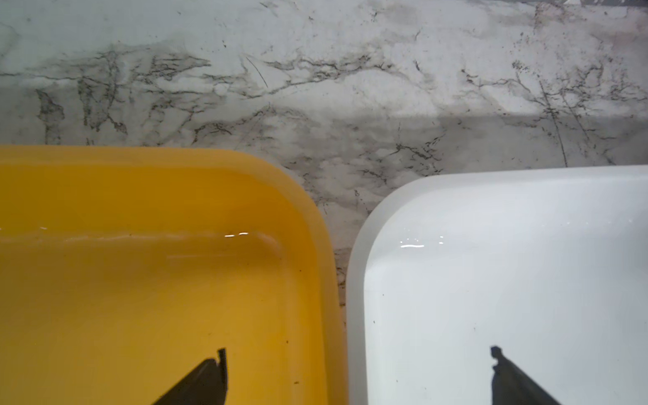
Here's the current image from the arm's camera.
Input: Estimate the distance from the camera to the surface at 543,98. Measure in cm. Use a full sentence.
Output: From the look of it, the surface at 543,98 is 22.2cm from the camera.
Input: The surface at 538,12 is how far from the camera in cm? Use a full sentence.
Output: The surface at 538,12 has a depth from the camera of 24.3cm.
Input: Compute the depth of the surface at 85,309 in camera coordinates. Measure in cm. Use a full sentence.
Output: From the viewpoint of this photo, the surface at 85,309 is 17.1cm away.
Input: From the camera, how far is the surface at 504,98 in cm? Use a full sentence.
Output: From the viewpoint of this photo, the surface at 504,98 is 22.0cm away.
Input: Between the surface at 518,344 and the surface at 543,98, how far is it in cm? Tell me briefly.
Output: The surface at 543,98 and the surface at 518,344 are 18.8cm apart.
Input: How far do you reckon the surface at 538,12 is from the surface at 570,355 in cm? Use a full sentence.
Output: Going straight from the surface at 538,12 to the surface at 570,355 covers 27.4cm.
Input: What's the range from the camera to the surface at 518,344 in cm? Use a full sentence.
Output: In this image, the depth of the surface at 518,344 is roughly 17.4cm.
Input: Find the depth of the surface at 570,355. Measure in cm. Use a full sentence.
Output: Along the camera's viewing axis, the surface at 570,355 is 17.3cm out.
